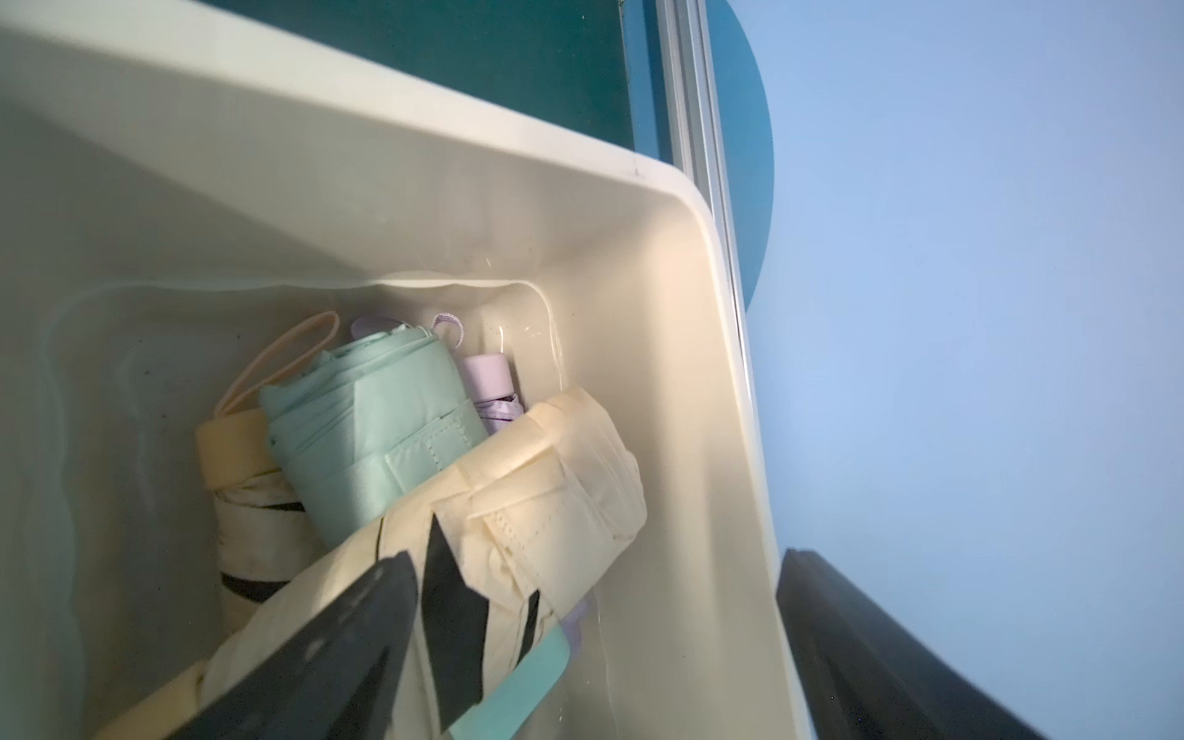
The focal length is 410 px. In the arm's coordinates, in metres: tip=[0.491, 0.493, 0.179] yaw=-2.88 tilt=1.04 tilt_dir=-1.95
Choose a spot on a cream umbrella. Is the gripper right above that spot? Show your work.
Cream umbrella: at (544, 486)
Where the gripper would land: (518, 571)
Gap right in the image ≈ 0.007 m
Gap up in the image ≈ 0.021 m
Image right, in the arm's axes = (cos(yaw), sin(yaw)) = (cos(-2.88), sin(-2.88)) = (-0.966, -0.259)
Image up, in the arm's axes = (-sin(yaw), cos(yaw)) = (0.259, -0.966)
Move = gap right × image right + gap up × image up = 0.007 × (-0.966, -0.259) + 0.021 × (0.259, -0.966) = (-0.001, -0.022) m
New position = tip + move = (0.491, 0.493) + (-0.001, -0.022) = (0.490, 0.471) m
Length of the move = √((-0.001)² + (-0.022)²) = 0.022 m
Lined up (within 0.02 m)? 0.022 ≥ 0.02, so no
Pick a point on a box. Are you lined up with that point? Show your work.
Box: at (641, 287)
Where the gripper would land: (518, 571)
Gap right in the image ≈ 0.061 m
Gap up in the image ≈ 0.102 m
Image right, in the arm's axes = (cos(yaw), sin(yaw)) = (cos(-2.88), sin(-2.88)) = (-0.966, -0.259)
Image up, in the arm's axes = (-sin(yaw), cos(yaw)) = (0.259, -0.966)
Move = gap right × image right + gap up × image up = 0.061 × (-0.966, -0.259) + 0.102 × (0.259, -0.966) = (-0.033, -0.114) m
New position = tip + move = (0.491, 0.493) + (-0.033, -0.114) = (0.458, 0.379) m
Length of the move = √((-0.033)² + (-0.114)²) = 0.119 m
Lined up (within 0.02 m)? 0.119 ≥ 0.02, so no
